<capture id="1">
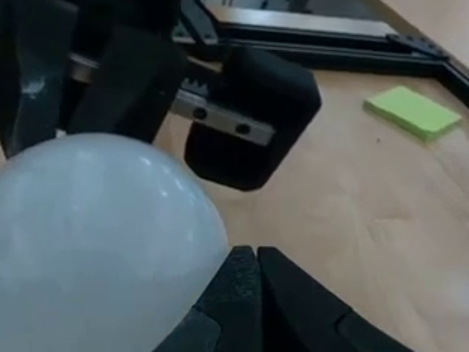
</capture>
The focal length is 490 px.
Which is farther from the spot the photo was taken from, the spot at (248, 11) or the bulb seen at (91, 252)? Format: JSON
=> {"value": "spot at (248, 11)"}
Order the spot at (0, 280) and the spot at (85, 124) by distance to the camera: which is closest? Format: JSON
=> {"value": "spot at (0, 280)"}
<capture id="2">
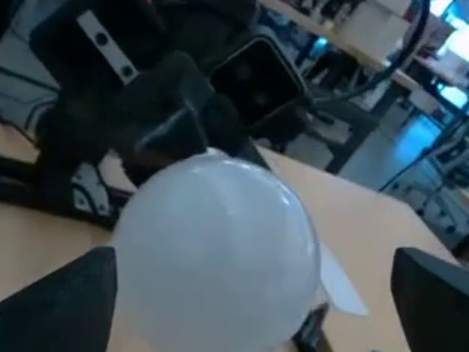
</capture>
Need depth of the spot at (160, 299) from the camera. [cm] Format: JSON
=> {"value_cm": 14.7}
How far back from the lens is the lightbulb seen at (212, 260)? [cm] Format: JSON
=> {"value_cm": 14.3}
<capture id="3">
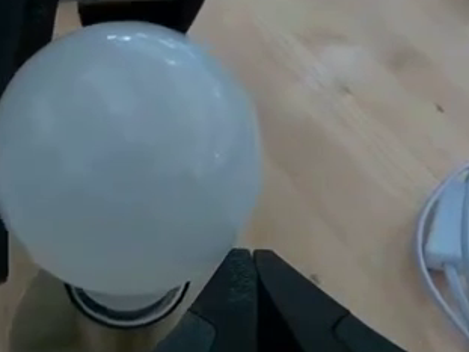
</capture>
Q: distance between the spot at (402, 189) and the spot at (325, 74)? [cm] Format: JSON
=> {"value_cm": 10.2}
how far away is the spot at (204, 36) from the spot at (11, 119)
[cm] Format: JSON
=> {"value_cm": 27.6}
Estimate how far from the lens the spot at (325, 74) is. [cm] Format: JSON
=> {"value_cm": 35.4}
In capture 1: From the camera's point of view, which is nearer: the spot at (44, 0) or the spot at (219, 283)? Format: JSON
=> {"value": "spot at (219, 283)"}
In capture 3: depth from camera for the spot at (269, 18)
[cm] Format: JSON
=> {"value_cm": 38.3}
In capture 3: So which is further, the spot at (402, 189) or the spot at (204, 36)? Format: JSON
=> {"value": "spot at (204, 36)"}
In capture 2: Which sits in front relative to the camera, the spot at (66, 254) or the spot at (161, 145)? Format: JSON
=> {"value": "spot at (161, 145)"}
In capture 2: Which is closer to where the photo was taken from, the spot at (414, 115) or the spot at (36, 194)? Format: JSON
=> {"value": "spot at (36, 194)"}
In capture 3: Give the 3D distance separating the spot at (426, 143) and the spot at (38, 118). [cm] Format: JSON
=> {"value_cm": 28.8}
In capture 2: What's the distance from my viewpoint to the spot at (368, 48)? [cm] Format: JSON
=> {"value_cm": 268.5}
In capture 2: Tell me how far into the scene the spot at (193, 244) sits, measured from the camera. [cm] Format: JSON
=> {"value_cm": 13.9}
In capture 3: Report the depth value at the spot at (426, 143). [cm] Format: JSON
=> {"value_cm": 33.1}
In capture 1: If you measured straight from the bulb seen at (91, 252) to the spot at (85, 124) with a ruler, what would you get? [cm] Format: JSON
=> {"value_cm": 6.5}
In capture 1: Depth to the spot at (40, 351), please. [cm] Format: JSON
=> {"value_cm": 9.7}
